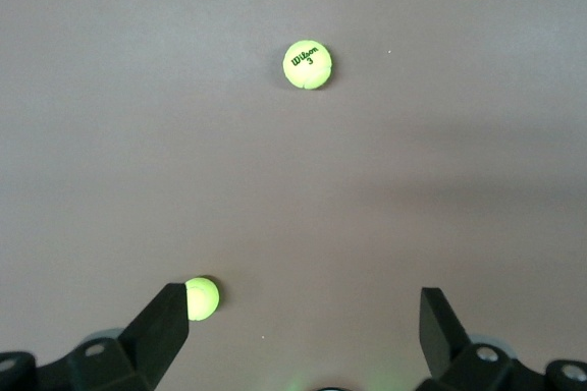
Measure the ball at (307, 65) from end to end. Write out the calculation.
Actual size ≈ 6.7 cm
Edge pixels: (307, 40), (307, 89)
Apparent size = 89 - 40 = 49 px
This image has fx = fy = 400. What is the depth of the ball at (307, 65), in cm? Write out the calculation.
Distance from the camera = focal length × actual size / apparent size = 400 × 6.7 / 49 = 54.7 cm
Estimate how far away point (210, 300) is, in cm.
63.9
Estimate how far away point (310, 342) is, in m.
0.69
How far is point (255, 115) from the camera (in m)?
0.62
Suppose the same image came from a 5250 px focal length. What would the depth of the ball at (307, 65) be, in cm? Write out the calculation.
Distance from the camera = focal length × actual size / apparent size = 5250 × 6.7 / 49 = 717.9 cm
